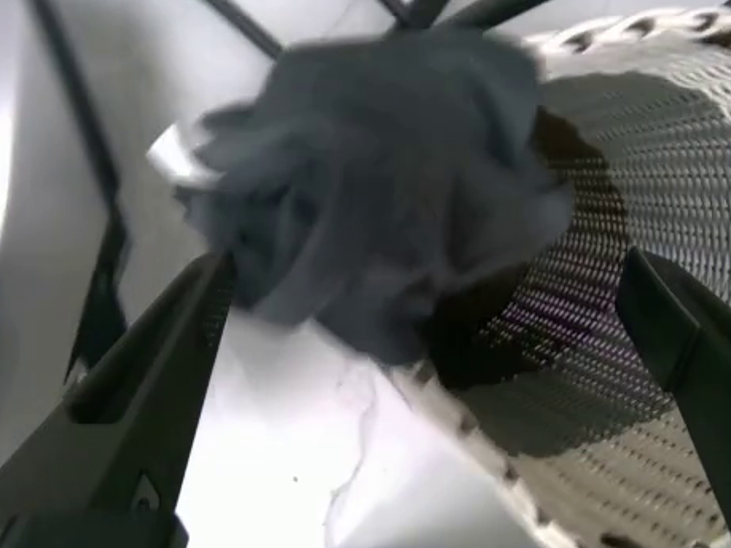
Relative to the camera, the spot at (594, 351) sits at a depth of 600 mm.
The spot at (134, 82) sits 550 mm from the camera.
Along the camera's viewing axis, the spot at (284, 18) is 586 mm out.
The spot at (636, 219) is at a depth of 586 mm.
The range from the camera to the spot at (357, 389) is 687 mm.
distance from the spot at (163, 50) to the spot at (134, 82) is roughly 45 mm
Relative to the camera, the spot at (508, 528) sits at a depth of 826 mm.
